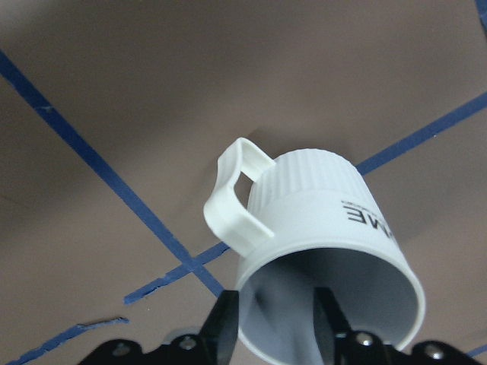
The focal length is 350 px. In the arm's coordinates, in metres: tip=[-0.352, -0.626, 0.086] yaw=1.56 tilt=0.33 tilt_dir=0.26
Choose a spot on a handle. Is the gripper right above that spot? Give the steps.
Handle: at (229, 220)
Where the gripper would land: (264, 269)
Gap right in the picture ~ -0.017 m
Gap up in the picture ~ 0.040 m
Picture right, in the arm's axes = (cos(yaw), sin(yaw)) = (cos(1.56), sin(1.56)) = (0.011, 1.000)
Picture up, in the arm's axes = (-sin(yaw), cos(yaw)) = (-1.000, 0.011)
Move = gap right * picture right + gap up * picture up = -0.017 * (0.011, 1.000) + 0.040 * (-1.000, 0.011) = (-0.040, -0.017) m
Target = tip + move = (-0.352, -0.626) + (-0.040, -0.017) = (-0.392, -0.643) m
Length of the move = sqrt((-0.040)**2 + (-0.017)**2) = 0.043 m
Lined up (within 0.02 m)? 0.043 >= 0.02, so no
